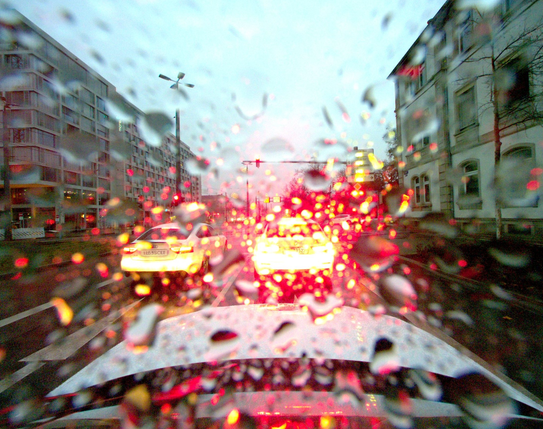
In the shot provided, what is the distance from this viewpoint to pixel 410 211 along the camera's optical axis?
1708 centimetres

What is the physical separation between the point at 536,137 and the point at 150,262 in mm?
13402

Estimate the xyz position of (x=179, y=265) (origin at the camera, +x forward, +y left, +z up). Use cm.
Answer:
(522, 201, -110)

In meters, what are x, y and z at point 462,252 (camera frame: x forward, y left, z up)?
(5.96, -4.84, -0.94)

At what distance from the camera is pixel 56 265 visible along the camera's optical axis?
7712 millimetres

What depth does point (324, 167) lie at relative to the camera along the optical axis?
16.7 meters

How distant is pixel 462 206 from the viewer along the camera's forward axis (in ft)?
40.5

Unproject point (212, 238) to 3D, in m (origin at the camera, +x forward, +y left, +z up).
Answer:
(7.03, 1.75, -0.69)

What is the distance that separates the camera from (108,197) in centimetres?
5972

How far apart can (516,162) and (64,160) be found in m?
61.9

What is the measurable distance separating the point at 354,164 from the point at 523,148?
8.18m

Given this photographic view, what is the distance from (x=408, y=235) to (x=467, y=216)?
11.2 feet

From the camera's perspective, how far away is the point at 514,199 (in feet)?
31.3

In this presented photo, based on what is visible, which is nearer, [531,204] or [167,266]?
[167,266]

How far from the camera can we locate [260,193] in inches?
2730

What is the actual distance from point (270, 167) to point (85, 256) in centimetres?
6143

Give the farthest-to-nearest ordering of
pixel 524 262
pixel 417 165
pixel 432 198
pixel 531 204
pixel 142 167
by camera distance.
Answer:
pixel 142 167
pixel 417 165
pixel 432 198
pixel 531 204
pixel 524 262

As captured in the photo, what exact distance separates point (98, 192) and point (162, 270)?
61431mm

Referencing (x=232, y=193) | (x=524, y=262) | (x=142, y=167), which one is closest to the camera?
(x=524, y=262)

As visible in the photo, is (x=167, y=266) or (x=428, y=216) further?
(x=428, y=216)

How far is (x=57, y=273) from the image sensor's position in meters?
6.79

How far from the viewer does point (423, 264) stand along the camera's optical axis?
678 cm

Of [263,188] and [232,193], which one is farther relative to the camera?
[263,188]
